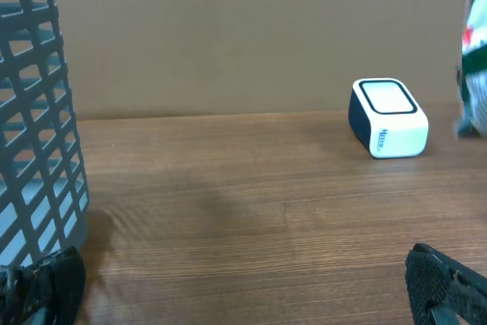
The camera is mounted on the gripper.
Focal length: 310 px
1. I'm about to grab the small white box located at column 388, row 121. How wide is it?
[A] 23.0 centimetres
[B] 12.0 centimetres
[C] 3.3 centimetres
[D] 6.2 centimetres
[B]
